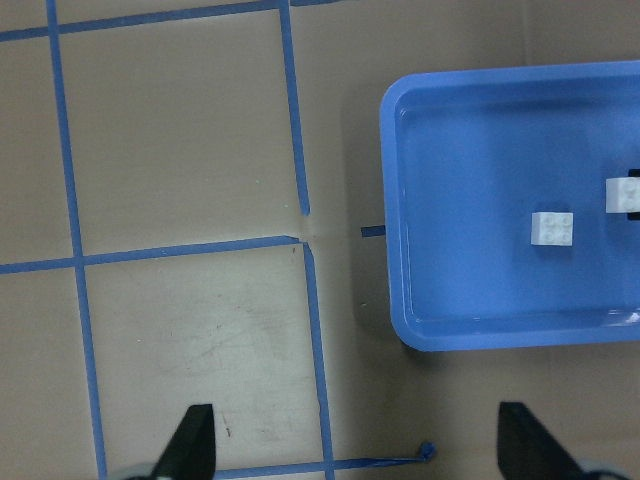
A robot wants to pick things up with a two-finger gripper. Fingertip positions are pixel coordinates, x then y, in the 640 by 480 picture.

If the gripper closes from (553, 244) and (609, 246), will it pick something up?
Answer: No

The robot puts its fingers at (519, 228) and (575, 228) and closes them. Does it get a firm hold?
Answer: Yes

